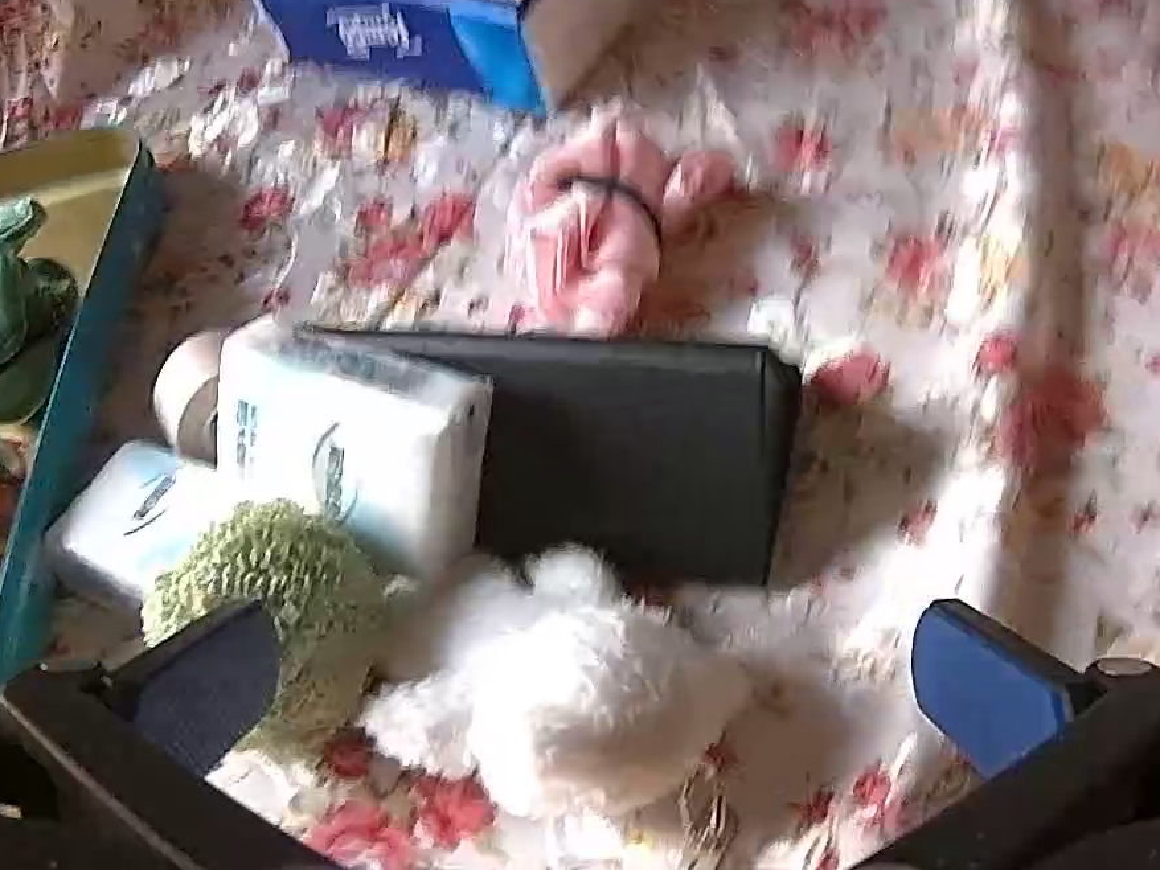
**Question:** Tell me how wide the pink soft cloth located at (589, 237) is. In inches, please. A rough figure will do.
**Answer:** Approximately 2 in.

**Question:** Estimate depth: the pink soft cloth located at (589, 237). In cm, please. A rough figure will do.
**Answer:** About 31 cm.

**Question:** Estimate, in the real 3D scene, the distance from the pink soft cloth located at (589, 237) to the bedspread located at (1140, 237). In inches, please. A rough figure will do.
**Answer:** Approximately 7 in.

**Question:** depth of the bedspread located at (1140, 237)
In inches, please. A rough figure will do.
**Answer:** Roughly 12 in from the viewpoint.

